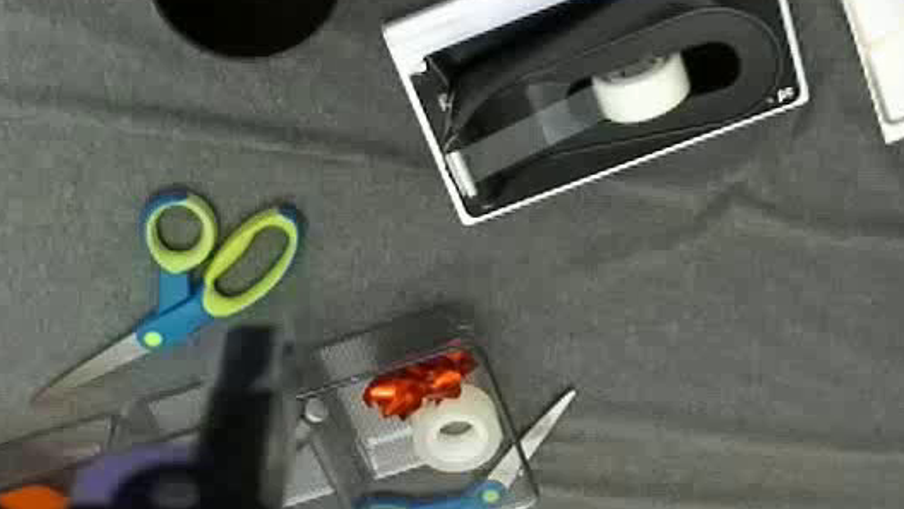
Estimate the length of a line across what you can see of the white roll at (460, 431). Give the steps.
Real size: about 5.7 cm
Edges: (417, 455), (497, 413)
Apparent size = sqrt((497 - 417)^2 + (455 - 413)^2) = 90 px
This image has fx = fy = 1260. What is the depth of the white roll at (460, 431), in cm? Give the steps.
Depth = focal length * real size / apparent size = 1260 * 5.7 / 90 = 79.8 cm
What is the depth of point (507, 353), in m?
0.766
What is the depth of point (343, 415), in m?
0.773
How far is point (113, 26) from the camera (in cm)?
64.1
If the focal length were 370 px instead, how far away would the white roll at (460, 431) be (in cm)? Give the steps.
Depth = focal length * real size / apparent size = 370 * 5.7 / 90 = 23.4 cm
